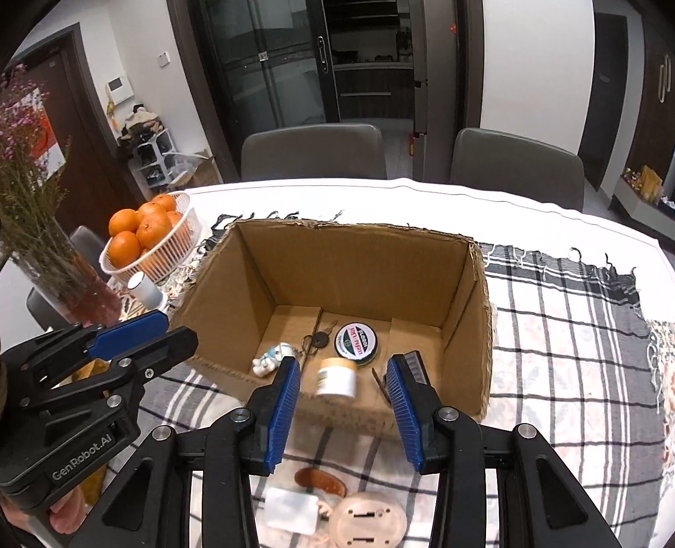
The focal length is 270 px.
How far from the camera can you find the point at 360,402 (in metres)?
0.265

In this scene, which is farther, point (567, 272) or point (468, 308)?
point (567, 272)

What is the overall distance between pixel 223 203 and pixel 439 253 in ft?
1.803

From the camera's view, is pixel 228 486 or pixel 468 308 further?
pixel 468 308

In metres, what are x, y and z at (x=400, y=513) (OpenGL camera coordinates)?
(0.055, -0.209, -0.165)

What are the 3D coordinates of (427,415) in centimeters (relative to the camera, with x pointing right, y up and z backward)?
(2.8, -4.3, -7.2)

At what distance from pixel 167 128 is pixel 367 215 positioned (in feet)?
5.761

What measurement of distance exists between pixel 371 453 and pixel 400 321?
6.08 inches

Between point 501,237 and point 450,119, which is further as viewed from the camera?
point 450,119

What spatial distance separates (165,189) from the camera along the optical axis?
1.510 metres

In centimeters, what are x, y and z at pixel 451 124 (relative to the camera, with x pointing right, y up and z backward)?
(63.2, 85.6, -127.5)

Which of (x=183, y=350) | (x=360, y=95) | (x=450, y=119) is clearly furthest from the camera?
(x=360, y=95)

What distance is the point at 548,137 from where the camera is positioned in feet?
3.026

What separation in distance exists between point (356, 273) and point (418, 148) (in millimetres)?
1529

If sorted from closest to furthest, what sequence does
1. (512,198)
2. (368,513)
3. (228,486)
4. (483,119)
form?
1. (228,486)
2. (368,513)
3. (512,198)
4. (483,119)

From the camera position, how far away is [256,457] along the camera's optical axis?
0.060 m

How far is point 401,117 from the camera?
278.4 centimetres

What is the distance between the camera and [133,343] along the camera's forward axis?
0.126m

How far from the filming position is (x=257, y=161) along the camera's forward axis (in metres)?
0.633

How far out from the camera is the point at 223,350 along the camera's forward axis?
0.256 metres

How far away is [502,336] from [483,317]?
179mm

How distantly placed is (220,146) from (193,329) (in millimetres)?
1710

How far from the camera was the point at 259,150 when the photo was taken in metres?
0.617
